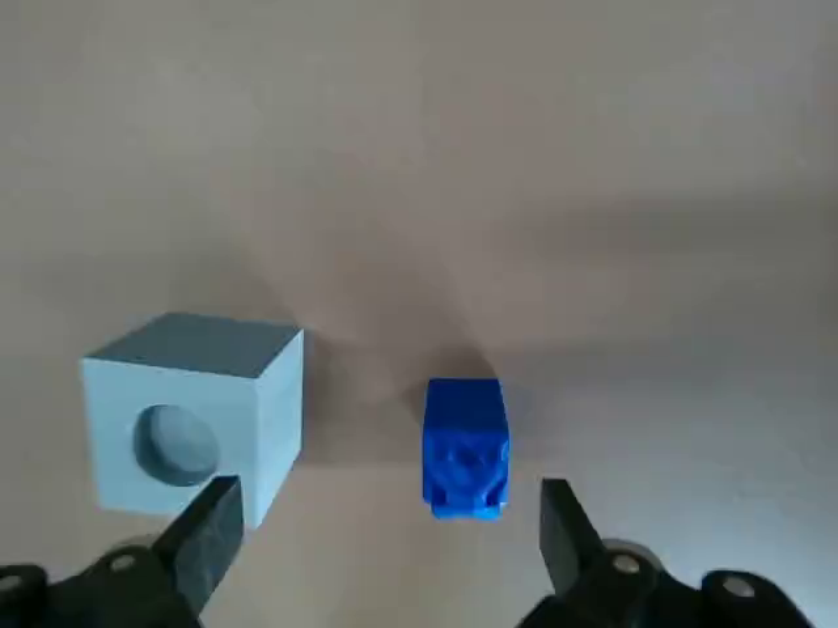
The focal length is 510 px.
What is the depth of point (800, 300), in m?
0.30
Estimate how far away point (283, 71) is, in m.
0.28
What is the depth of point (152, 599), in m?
0.08
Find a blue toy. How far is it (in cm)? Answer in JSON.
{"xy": [466, 428], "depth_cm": 25.9}
